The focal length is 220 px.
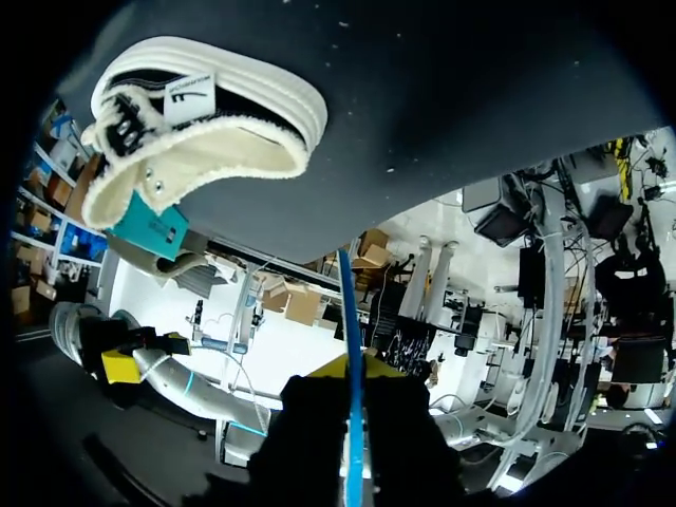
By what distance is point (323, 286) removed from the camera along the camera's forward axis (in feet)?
4.811

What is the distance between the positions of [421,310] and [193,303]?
10.269ft

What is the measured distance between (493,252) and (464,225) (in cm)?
55.7

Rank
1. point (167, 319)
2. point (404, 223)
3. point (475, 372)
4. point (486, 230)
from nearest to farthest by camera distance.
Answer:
point (486, 230), point (404, 223), point (167, 319), point (475, 372)

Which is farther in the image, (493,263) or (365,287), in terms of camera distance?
(365,287)

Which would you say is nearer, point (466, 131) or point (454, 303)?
point (466, 131)

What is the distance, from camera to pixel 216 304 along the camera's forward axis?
2.754 meters

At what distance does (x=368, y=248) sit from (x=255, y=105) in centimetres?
192.5

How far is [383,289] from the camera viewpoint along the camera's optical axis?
2.533 m

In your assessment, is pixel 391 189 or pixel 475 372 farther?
pixel 475 372

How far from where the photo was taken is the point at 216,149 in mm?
137

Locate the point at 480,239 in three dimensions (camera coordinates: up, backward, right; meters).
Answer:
(0.260, -1.649, 1.082)

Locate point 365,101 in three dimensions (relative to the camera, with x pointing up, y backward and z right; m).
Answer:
(0.114, -0.119, 0.009)

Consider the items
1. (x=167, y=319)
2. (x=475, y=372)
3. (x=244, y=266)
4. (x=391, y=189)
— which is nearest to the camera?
(x=391, y=189)

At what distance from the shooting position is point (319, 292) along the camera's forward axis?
1.625 meters

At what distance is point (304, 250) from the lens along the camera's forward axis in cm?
57.0

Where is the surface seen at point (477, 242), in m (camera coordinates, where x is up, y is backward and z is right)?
(0.242, -1.727, 1.107)

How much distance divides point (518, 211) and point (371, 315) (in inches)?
78.24

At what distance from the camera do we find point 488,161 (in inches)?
5.24

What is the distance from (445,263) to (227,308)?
288.2 centimetres

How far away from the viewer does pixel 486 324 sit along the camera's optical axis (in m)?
3.664

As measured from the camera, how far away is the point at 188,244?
5.372 feet

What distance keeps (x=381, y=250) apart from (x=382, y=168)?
190.1cm
